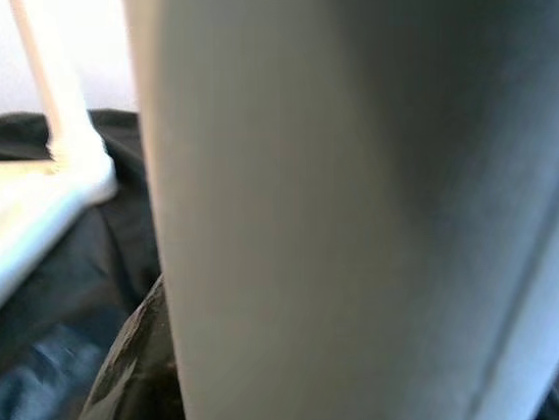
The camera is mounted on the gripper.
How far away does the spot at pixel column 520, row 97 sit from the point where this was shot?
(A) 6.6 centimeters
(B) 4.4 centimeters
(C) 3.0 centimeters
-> (B) 4.4 centimeters
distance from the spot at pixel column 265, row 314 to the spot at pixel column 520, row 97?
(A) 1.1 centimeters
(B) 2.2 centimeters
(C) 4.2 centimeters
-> (C) 4.2 centimeters
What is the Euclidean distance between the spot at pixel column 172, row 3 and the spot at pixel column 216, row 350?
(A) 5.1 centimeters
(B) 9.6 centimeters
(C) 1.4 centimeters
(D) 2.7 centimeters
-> (A) 5.1 centimeters
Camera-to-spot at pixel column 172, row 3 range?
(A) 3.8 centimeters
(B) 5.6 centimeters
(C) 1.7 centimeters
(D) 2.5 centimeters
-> (B) 5.6 centimeters
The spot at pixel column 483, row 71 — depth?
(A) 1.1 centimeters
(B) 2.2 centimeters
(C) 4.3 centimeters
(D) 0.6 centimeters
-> (C) 4.3 centimeters
